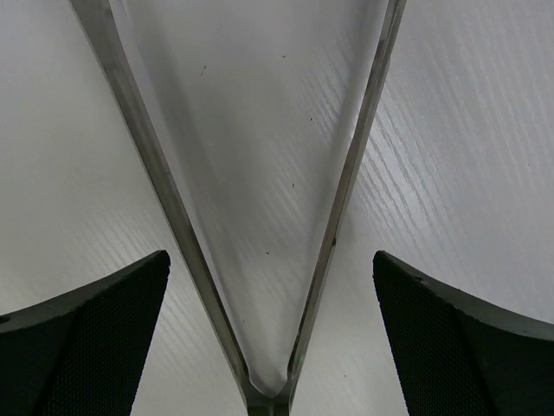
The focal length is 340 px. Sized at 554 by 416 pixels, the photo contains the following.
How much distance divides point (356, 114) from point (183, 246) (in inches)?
4.10

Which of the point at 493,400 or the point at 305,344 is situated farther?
the point at 305,344

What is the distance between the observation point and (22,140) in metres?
0.158

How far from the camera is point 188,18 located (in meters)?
0.142

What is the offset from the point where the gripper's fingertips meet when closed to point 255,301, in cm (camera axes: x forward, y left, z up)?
(2.9, 0.7, -2.7)

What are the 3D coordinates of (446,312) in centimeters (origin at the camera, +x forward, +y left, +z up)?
(8.8, -4.4, -2.6)

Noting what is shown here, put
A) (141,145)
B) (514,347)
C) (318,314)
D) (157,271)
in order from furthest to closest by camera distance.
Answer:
(318,314), (141,145), (157,271), (514,347)

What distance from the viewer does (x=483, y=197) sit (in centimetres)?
16.0

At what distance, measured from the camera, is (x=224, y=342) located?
186 millimetres

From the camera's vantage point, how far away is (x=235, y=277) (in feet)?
0.574

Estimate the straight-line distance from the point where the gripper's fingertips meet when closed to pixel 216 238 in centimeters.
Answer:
3.4

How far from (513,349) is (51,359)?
93 mm

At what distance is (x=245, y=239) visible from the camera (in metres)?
0.169

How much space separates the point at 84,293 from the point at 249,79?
10.6 cm

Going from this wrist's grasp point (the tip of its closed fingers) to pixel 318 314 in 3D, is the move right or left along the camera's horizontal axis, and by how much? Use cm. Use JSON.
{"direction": "right", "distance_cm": 2.6}

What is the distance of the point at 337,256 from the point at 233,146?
2.91 inches

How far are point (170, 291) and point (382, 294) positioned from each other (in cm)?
10.7

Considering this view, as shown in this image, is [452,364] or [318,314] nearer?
[452,364]

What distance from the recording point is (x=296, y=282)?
0.574 ft

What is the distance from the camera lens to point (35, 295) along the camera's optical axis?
181 millimetres

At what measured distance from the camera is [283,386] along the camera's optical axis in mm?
193

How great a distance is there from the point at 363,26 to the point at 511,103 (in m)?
0.074

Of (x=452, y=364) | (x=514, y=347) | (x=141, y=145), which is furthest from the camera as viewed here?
(x=141, y=145)

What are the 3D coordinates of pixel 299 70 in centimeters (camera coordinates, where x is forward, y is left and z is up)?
(14.7, -1.0, 6.1)

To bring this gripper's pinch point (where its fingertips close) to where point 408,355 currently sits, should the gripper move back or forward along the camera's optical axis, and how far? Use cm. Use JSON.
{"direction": "back", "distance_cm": 3.8}

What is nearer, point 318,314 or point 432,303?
point 432,303

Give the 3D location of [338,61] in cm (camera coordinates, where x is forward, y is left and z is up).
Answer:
(14.6, -2.7, 6.4)
